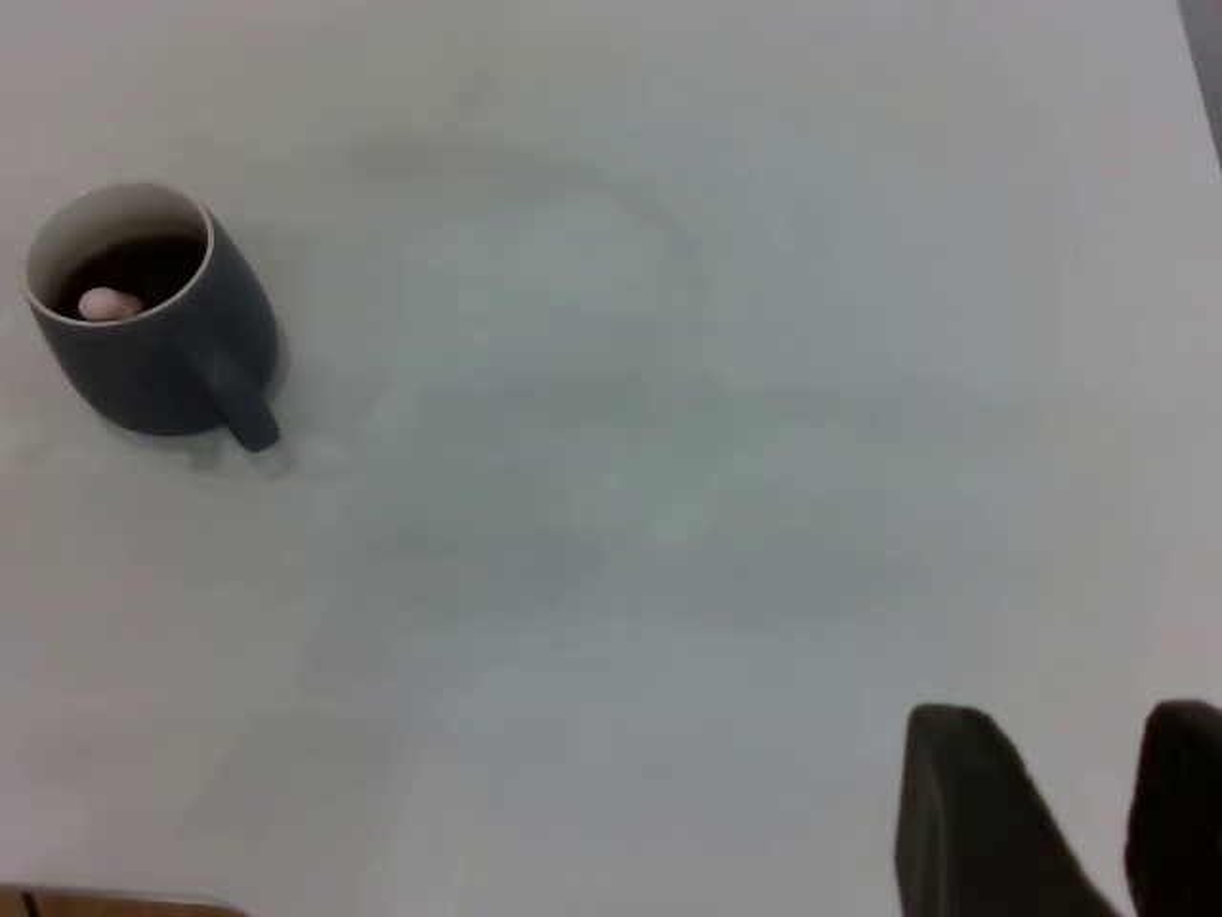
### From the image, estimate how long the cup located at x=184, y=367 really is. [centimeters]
12.9 cm

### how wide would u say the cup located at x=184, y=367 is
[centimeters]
9.0 cm

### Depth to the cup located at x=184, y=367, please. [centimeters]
50.8 cm

